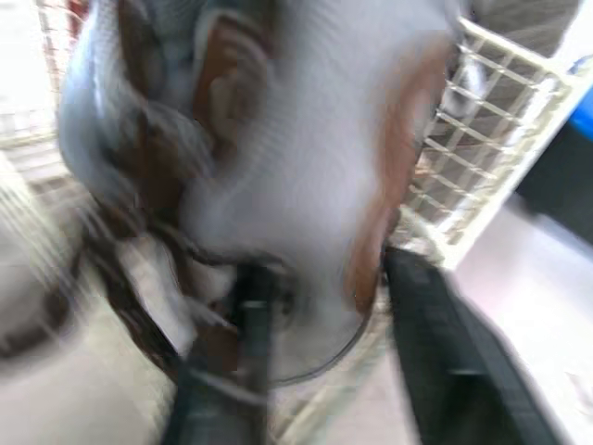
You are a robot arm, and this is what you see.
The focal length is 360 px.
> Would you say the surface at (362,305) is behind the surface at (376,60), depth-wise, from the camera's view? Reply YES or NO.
YES
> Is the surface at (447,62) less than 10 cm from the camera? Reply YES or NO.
YES
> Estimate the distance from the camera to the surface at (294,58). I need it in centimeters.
6.2
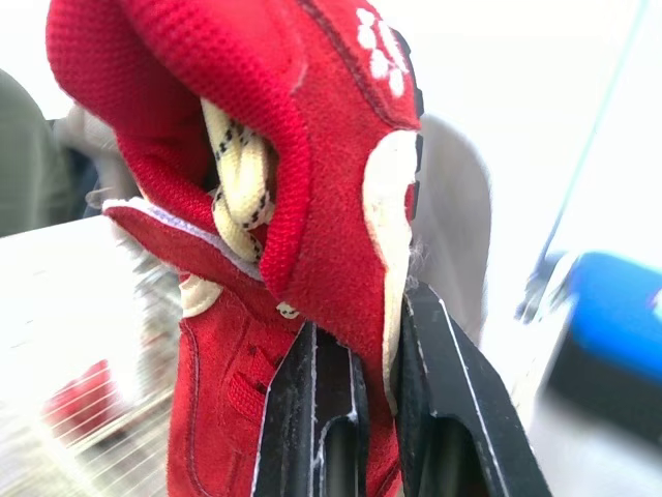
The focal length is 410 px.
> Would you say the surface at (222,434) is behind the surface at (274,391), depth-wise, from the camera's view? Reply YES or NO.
YES
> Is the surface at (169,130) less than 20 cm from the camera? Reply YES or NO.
YES
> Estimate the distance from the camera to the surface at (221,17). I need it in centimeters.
5.6
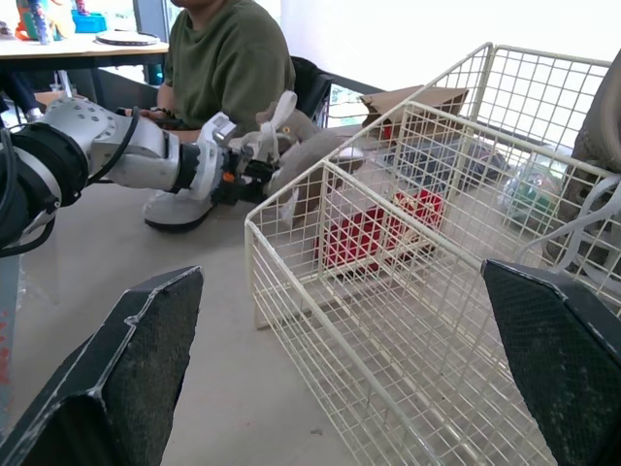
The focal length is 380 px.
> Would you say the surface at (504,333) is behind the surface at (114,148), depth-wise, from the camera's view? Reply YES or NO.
NO
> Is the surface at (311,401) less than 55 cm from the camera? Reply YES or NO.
YES
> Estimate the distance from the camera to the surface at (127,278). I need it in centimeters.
36.9
